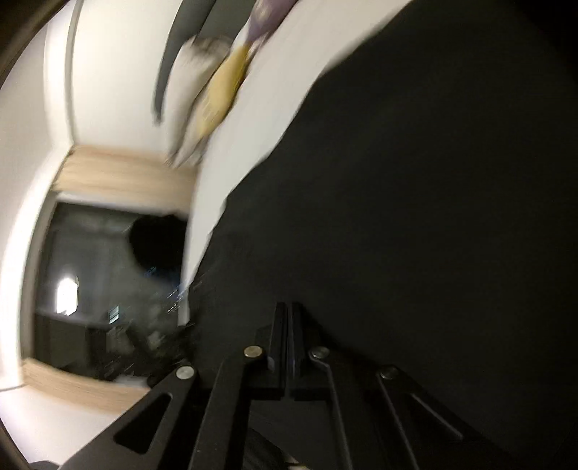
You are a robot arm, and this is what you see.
lens-to-point at column 456, row 316 distance:
6.8 cm
deeper of the point at column 336, row 263 and the point at column 237, row 172:
The point at column 237, row 172
distance from camera to the point at column 163, row 131:
140.4 cm
depth order the point at column 313, row 312 vs the point at column 367, row 323 - farther:
The point at column 313, row 312
viewer distance to the point at column 318, row 234:
14.8 cm
3D dist the point at column 163, row 131 to the point at column 456, row 316:
197.1 cm
